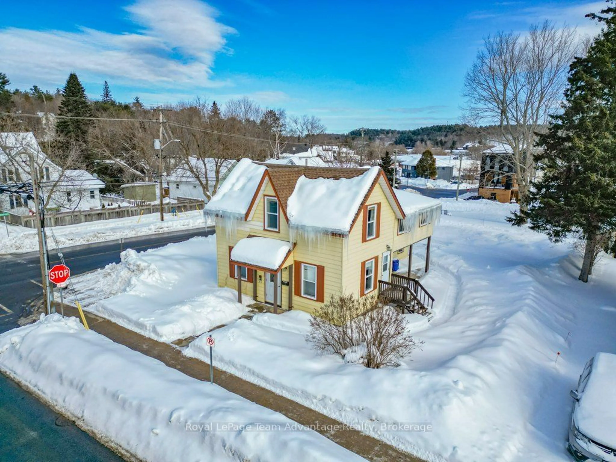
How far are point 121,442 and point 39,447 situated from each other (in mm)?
1866

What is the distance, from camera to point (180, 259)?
21375 mm

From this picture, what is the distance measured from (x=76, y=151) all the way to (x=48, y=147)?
8.48ft

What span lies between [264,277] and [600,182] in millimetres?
17247

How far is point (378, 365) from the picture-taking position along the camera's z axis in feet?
37.5

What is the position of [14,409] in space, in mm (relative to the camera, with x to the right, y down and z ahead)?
(-7880, 4804, 10125)

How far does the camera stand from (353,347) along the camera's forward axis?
38.6ft

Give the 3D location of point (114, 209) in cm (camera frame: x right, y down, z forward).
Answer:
(-1910, -208, 3709)

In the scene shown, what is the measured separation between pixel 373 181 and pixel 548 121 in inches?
929

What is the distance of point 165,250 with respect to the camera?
23.1m

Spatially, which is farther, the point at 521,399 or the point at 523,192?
the point at 523,192

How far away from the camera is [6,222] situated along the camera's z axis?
30766 mm

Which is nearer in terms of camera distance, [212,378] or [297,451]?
[297,451]

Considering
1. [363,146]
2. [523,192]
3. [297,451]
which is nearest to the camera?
[297,451]

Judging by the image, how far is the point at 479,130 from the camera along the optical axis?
3762 centimetres

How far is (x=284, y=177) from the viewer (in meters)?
16.5

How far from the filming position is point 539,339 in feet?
46.6

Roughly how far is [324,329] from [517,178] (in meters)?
32.0

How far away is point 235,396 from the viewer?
992 cm

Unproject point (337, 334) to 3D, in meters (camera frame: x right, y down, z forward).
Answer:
(0.95, 3.35, 12.20)

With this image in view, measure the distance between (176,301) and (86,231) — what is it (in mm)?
20496

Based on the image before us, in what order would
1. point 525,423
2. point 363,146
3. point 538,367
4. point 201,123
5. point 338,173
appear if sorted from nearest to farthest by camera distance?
point 525,423
point 538,367
point 338,173
point 201,123
point 363,146

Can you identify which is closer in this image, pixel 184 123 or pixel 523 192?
pixel 523 192
